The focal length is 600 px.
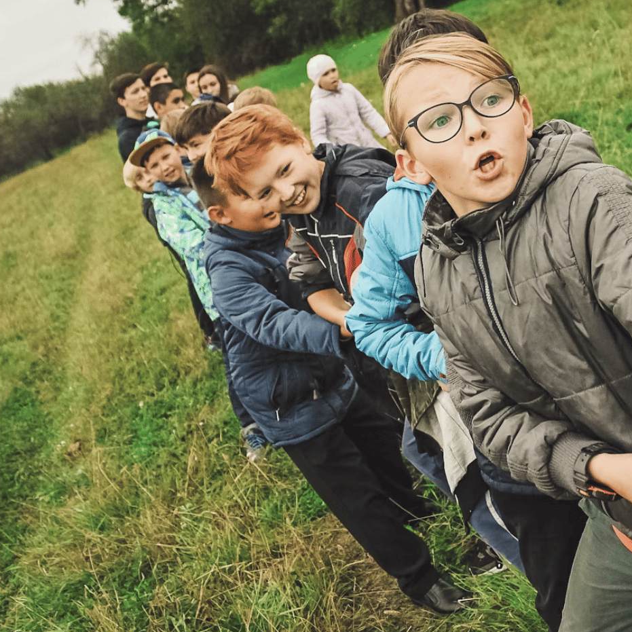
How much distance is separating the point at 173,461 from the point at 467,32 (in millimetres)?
3506

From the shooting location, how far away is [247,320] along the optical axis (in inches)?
97.7

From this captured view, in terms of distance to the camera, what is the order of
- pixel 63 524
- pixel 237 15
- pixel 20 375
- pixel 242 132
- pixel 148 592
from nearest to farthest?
pixel 242 132 < pixel 148 592 < pixel 63 524 < pixel 20 375 < pixel 237 15

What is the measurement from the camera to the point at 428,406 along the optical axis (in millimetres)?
2000

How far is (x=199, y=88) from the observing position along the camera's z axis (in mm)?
6611

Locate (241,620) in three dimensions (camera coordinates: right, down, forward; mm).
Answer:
(-347, 1415, 2839)

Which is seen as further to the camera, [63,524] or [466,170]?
[63,524]

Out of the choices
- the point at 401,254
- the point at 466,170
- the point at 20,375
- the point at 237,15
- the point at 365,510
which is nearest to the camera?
the point at 466,170

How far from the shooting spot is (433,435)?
203 cm

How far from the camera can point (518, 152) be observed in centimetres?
123

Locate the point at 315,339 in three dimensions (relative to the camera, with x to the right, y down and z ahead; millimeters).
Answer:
(-2, 90, 2305)

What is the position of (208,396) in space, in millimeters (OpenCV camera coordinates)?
(-903, 674, 5112)

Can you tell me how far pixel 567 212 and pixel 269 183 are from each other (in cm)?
124

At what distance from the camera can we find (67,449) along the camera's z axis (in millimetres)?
5354

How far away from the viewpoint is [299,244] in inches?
91.8

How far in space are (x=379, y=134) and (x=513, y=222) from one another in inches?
199

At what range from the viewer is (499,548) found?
2.07m

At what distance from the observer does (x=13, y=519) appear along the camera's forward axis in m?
4.80

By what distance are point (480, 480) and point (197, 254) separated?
2.62 metres

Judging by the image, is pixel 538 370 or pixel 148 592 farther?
pixel 148 592

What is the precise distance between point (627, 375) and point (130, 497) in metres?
3.64

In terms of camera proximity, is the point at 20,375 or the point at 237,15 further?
the point at 237,15

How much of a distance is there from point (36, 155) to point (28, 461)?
46515 millimetres
